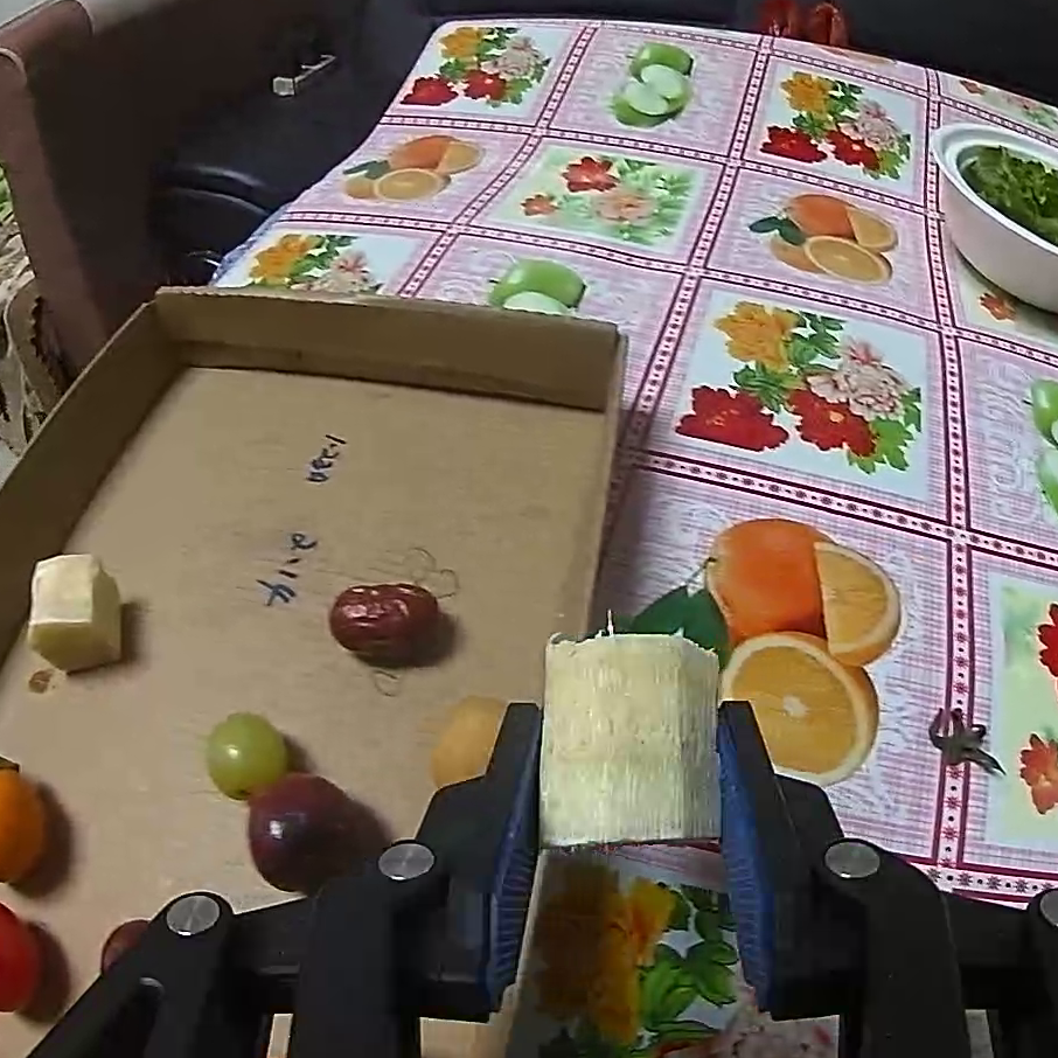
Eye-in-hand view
From where the camera stands, is the shallow cardboard tray or the red date closer? Reply in plain English.

The red date, I think.

Tell me the distance between the camera and the brown armchair. Reply in plain English.

0.850 metres.

Quick check: width of the red date? Reply in plain English.

I'd say 0.022 metres.

What depth does the camera see the purple fruit at? Reply in plain English.

I'd say 0.143 metres.

distance camera the green grape
Reply in plain English.

0.155 metres, roughly.

